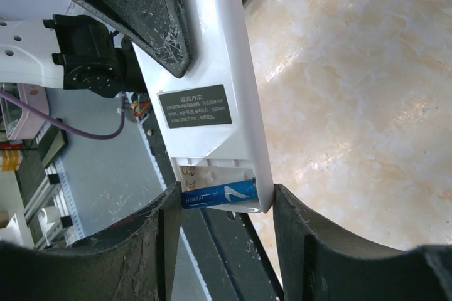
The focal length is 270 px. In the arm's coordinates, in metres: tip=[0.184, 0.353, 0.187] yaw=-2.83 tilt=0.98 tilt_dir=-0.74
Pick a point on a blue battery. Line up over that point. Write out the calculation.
Blue battery: pixel (238, 191)
Where the gripper would land: (228, 189)
Error right in the image ≈ 0.015 m
Error up in the image ≈ 0.003 m
Image right, in the arm's axes = (cos(yaw), sin(yaw)) = (cos(-2.83), sin(-2.83)) = (-0.952, -0.307)
Image up, in the arm's axes = (-sin(yaw), cos(yaw)) = (0.307, -0.952)
Move = error right × image right + error up × image up = 0.015 × (-0.952, -0.307) + 0.003 × (0.307, -0.952) = (-0.013, -0.007) m
New position = tip + move = (0.184, 0.353) + (-0.013, -0.007) = (0.171, 0.346) m
Length of the move = √((-0.013)² + (-0.007)²) = 0.015 m
Lined up already (within 0.02 m)? 0.015 < 0.02, so yes
